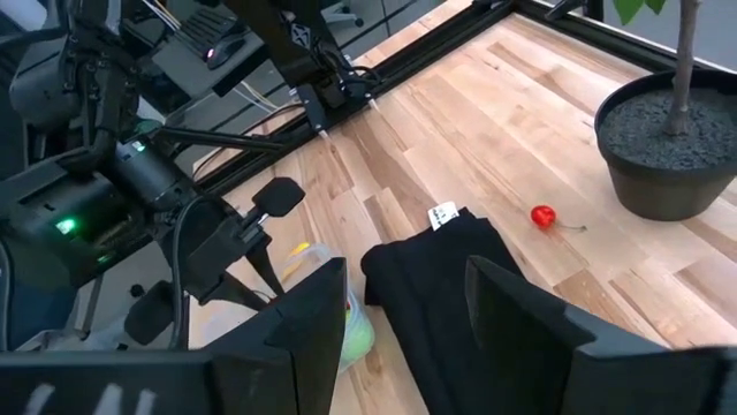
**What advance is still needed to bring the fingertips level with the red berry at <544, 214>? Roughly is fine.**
approximately 28 cm

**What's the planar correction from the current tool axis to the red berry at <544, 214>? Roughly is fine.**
right 17 cm, down 9 cm

